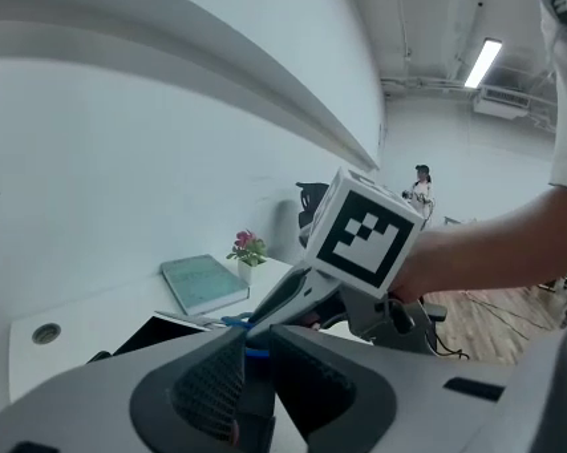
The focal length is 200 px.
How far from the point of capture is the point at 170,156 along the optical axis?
1.606ft

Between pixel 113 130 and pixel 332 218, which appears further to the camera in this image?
pixel 113 130

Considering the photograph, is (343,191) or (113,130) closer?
(343,191)

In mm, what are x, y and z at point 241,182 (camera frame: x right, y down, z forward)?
(-165, -174, 767)

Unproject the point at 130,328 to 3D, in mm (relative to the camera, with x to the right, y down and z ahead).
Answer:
(-304, 210, 308)

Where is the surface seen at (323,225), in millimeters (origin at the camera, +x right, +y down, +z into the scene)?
(26, -1, 130)

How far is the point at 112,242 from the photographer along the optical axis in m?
0.394

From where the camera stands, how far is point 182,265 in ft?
1.775

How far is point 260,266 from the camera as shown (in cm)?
55.2

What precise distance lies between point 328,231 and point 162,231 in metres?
0.542

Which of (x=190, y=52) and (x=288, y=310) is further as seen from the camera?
(x=190, y=52)

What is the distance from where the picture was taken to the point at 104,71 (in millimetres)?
277

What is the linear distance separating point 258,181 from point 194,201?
13.28 inches

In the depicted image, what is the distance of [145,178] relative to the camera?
44.1 centimetres

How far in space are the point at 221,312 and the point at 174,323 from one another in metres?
0.139

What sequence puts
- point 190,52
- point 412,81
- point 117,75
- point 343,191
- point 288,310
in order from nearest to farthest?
1. point 343,191
2. point 288,310
3. point 117,75
4. point 190,52
5. point 412,81

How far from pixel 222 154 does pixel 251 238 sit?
0.324 metres

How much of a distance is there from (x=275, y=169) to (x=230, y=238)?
0.412 meters

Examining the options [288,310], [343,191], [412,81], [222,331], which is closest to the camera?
[222,331]

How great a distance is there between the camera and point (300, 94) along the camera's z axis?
2.783 ft

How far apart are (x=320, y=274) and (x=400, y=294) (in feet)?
0.256

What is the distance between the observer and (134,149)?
0.398 meters

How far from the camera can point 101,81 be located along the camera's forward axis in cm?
28.1
